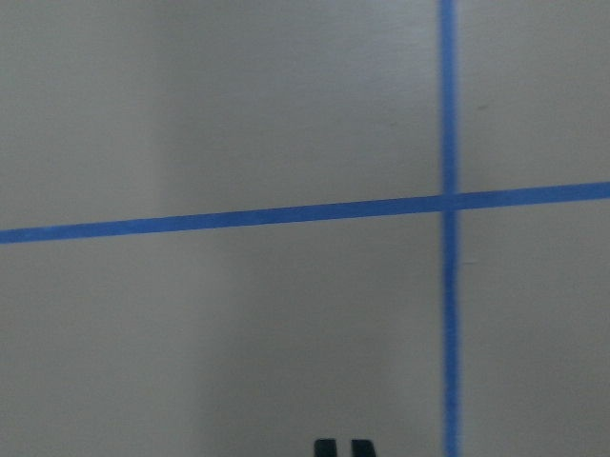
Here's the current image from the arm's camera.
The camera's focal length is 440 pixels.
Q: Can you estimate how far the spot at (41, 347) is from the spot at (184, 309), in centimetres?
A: 10.7
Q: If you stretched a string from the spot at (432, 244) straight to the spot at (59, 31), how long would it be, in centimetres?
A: 29.7
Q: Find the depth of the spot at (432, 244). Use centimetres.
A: 28.7
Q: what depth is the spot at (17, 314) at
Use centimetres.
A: 31.0
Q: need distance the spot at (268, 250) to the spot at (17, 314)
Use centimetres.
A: 18.5
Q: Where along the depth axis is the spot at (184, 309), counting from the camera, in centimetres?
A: 30.0
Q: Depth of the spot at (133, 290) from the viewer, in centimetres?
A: 30.3
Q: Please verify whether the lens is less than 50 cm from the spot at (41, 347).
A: Yep.
